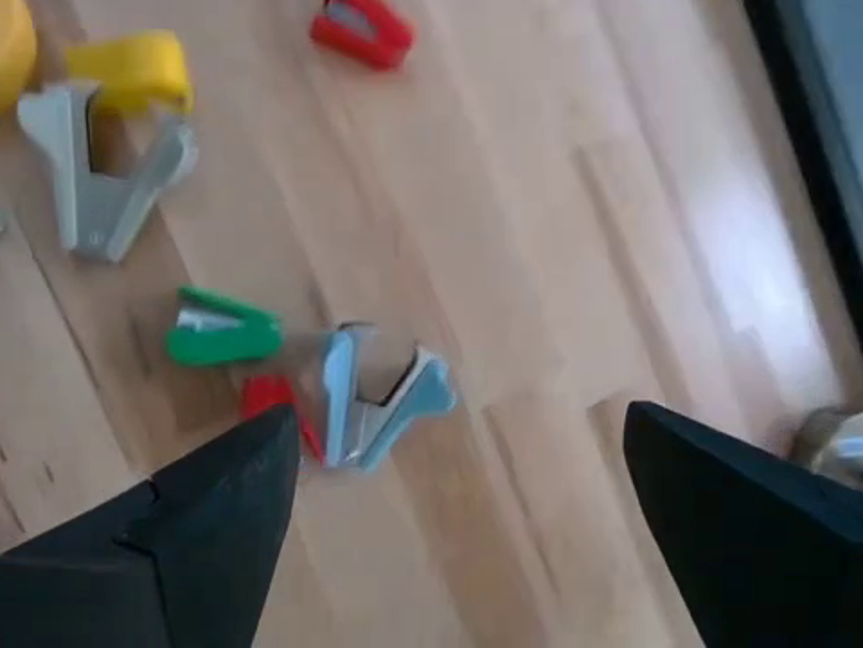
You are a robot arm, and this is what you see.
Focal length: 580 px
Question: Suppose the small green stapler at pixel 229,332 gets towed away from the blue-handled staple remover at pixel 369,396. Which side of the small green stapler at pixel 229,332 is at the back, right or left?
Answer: right

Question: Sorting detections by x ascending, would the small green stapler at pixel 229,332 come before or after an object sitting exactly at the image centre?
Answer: before

